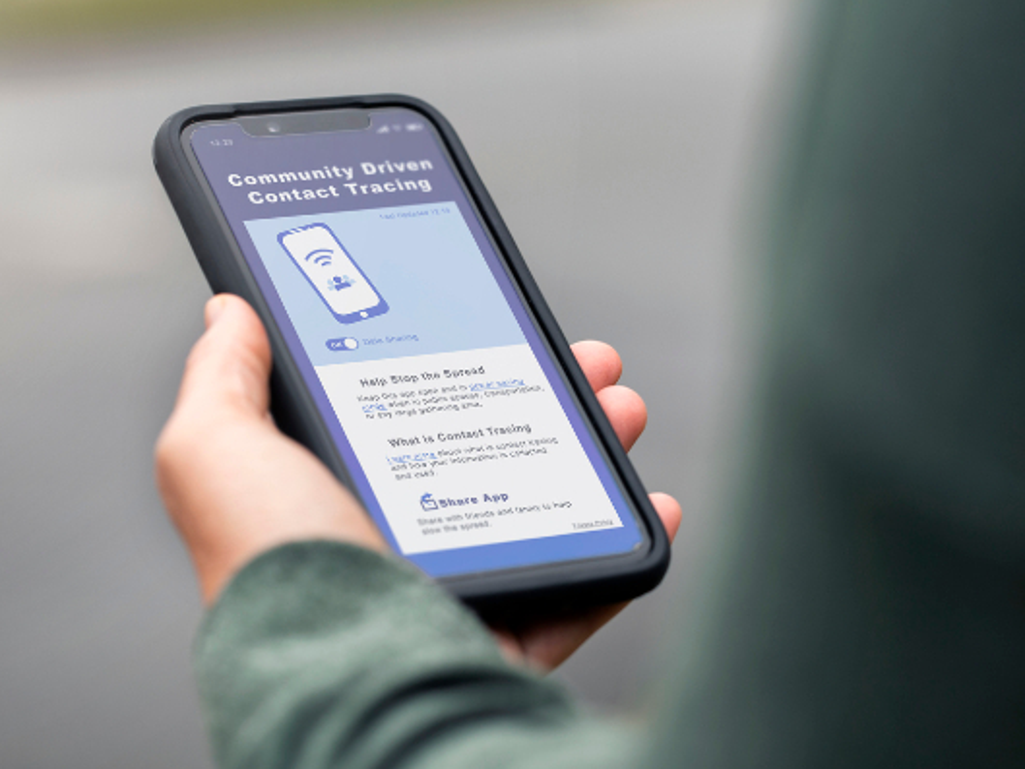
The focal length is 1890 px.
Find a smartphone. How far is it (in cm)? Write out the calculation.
Location: (415, 345)
Opposite edges: (233, 105), (605, 601)
Size in pixels = √((605 − 233)² + (601 − 105)²) = 620 px
Actual size ≈ 16.1 cm
Depth = focal length × actual size / size in pixels = 1890 × 16.1 / 620 = 49.1 cm
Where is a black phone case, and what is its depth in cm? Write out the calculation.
Location: (312, 425)
Opposite edges: (181, 111), (630, 595)
Size in pixels = √((630 − 181)² + (595 − 111)²) = 660 px
Actual size ≈ 16.1 cm
Depth = focal length × actual size / size in pixels = 1890 × 16.1 / 660 = 46.1 cm
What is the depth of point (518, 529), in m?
0.46
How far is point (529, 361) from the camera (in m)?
0.50
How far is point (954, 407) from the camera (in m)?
0.25
